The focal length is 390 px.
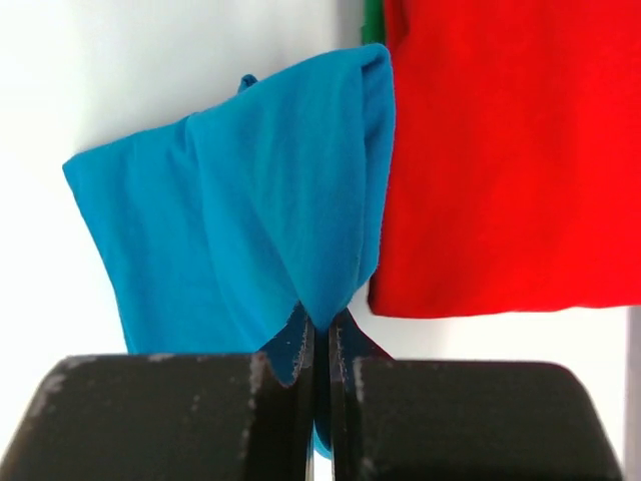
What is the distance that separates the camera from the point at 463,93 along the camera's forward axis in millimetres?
217

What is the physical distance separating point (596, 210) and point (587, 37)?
100 mm

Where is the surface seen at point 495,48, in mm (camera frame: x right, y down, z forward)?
(91, -104, 210)

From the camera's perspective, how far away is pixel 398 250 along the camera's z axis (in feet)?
0.814

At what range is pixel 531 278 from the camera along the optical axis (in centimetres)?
25.8

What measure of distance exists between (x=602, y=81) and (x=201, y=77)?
0.242 meters

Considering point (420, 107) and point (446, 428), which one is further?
point (420, 107)

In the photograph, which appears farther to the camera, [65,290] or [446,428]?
[65,290]

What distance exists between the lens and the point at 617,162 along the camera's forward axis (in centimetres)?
23.2

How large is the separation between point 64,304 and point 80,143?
11.3cm

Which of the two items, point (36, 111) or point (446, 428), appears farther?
point (36, 111)

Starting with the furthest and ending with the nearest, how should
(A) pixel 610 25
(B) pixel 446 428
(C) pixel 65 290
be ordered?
(C) pixel 65 290, (A) pixel 610 25, (B) pixel 446 428

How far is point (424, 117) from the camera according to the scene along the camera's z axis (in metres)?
0.220

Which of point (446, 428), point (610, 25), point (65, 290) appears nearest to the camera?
point (446, 428)

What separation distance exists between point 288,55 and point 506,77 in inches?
5.48

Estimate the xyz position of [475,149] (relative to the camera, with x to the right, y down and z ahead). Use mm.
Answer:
(87, -54, 228)

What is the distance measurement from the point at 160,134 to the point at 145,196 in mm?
41

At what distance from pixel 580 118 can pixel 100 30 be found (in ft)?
0.983

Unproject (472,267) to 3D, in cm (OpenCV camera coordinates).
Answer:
(9.5, 1.6, 25.5)

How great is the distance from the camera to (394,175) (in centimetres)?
23.2

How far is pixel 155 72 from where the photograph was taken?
0.259m

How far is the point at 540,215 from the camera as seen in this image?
24.3 centimetres

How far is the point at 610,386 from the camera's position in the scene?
1.104 ft
